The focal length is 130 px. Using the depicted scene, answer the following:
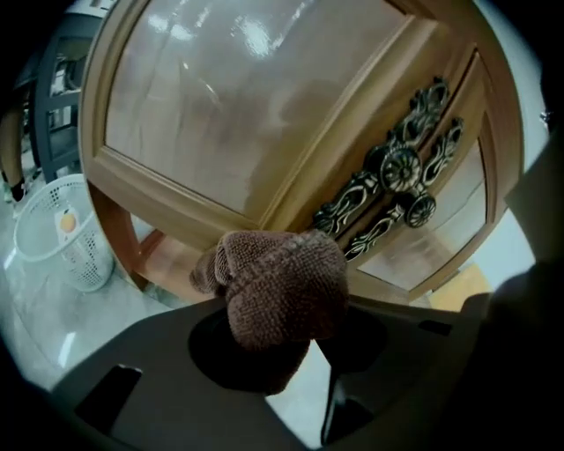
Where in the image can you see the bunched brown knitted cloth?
(277, 287)

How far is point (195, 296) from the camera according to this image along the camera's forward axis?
259 mm

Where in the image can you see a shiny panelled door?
[221,107]

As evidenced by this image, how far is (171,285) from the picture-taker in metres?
0.24

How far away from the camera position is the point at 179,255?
29.6 cm

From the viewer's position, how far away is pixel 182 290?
25.1 centimetres

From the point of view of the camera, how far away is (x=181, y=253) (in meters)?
0.30
